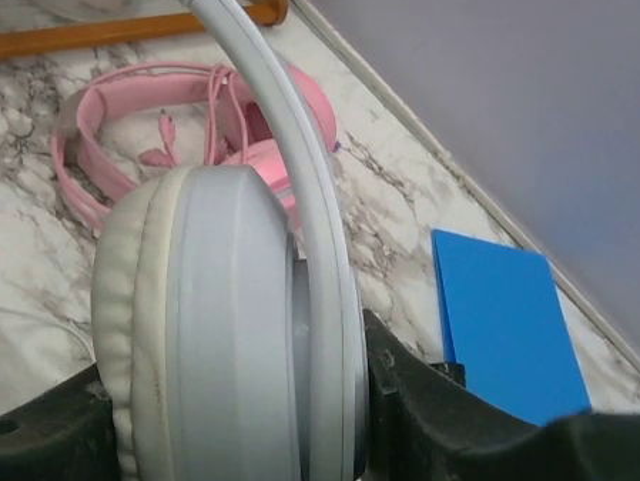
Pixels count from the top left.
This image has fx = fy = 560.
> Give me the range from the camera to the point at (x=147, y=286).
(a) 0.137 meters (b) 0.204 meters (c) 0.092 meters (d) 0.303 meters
c
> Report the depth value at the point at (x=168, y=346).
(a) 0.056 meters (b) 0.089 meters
b
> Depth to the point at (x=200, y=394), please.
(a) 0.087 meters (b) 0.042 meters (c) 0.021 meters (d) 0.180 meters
a
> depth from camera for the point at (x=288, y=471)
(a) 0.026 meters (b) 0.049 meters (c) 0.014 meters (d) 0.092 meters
d
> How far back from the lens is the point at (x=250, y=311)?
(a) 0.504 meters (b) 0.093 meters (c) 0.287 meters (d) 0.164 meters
b
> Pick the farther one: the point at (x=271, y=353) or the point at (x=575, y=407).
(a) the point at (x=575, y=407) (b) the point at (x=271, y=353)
a
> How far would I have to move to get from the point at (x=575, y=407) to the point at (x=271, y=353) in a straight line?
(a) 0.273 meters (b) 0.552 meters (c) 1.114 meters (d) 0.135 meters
b
